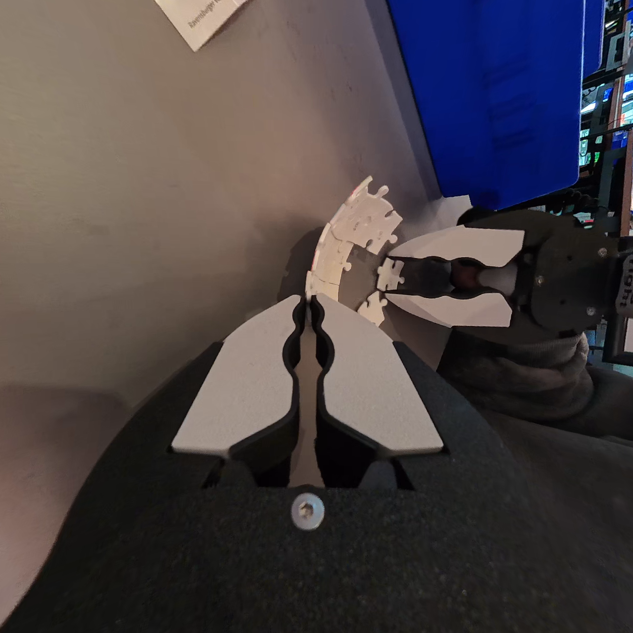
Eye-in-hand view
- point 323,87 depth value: 16cm
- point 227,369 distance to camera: 8cm
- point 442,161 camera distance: 26cm
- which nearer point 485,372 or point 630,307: point 630,307
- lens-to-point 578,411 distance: 31cm
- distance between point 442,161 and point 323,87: 15cm
